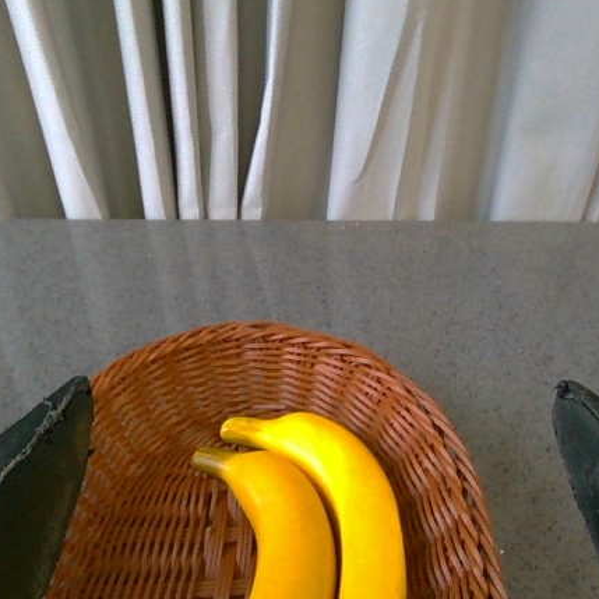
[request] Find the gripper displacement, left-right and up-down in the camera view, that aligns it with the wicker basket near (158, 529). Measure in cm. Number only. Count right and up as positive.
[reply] (-7.6, -21.2)
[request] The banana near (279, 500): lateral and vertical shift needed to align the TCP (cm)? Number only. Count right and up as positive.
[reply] (-0.7, -17.5)
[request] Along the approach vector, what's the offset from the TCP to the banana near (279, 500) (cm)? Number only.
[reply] 11.1
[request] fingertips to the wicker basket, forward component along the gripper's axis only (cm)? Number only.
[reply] 12.0
